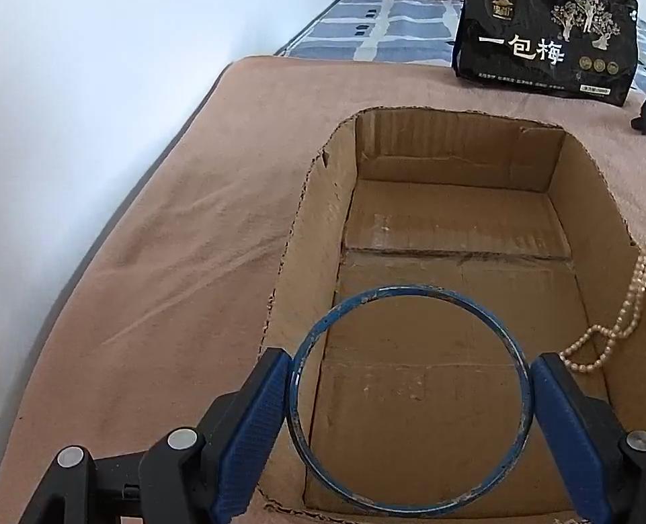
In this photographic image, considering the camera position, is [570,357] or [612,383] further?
[570,357]

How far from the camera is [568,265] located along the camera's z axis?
235 mm

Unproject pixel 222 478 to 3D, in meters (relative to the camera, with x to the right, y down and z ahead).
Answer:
(-0.021, 0.041, 0.071)

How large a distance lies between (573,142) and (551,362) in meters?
0.215

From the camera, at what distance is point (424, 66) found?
0.486 metres

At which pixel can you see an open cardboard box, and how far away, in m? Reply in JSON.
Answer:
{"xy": [300, 243], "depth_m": 0.205}

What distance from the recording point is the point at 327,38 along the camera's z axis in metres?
0.673

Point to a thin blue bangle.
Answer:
[340, 310]

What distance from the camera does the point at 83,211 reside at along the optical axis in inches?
11.98

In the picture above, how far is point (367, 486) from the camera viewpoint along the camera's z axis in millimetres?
166

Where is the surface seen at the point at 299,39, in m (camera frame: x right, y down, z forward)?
(-0.059, -0.402, 0.684)

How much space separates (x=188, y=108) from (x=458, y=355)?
15.43 inches

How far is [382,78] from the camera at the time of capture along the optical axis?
459mm

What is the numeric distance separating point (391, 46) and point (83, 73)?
48.6 cm

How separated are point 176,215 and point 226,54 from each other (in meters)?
0.296

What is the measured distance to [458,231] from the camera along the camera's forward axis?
0.268m

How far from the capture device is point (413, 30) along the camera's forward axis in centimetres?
66.8

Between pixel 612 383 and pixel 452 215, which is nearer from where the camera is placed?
pixel 612 383

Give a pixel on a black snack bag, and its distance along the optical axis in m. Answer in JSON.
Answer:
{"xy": [545, 31], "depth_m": 0.383}

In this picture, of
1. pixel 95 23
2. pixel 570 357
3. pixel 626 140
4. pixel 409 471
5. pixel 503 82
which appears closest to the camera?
pixel 409 471
